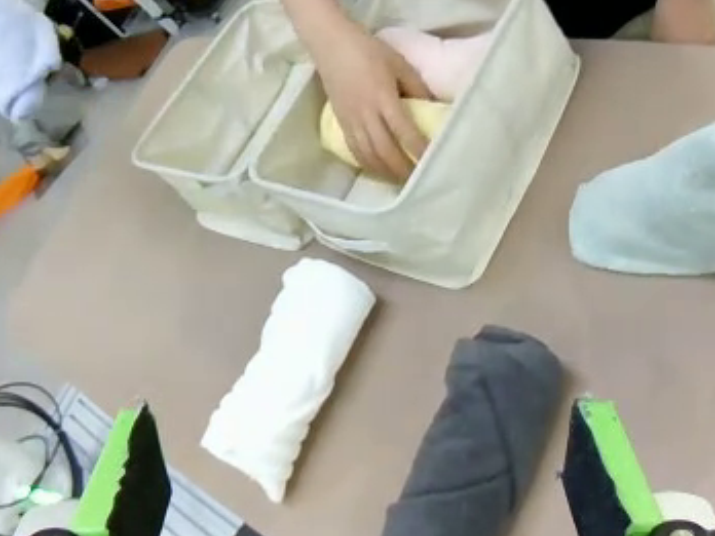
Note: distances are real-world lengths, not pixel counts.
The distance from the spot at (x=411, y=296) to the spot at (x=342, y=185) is 17.3 cm.
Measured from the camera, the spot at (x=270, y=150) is 74.6 cm away.
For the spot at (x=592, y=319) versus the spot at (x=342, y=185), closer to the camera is the spot at (x=592, y=319).
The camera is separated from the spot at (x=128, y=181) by 112.7 cm.
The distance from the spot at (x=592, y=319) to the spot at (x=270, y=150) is 35.8 cm.
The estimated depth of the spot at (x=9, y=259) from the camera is 320.6 cm.
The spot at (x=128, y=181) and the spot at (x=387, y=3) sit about 54.3 cm from each other.
